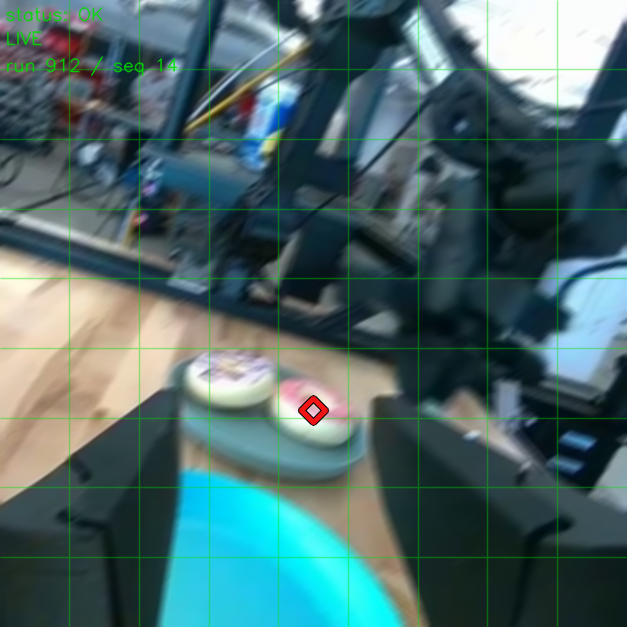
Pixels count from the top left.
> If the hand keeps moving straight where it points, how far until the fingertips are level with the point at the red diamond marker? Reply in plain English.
33 cm or so.
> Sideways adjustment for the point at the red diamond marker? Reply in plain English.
6 cm right to line up with the point at the red diamond marker.
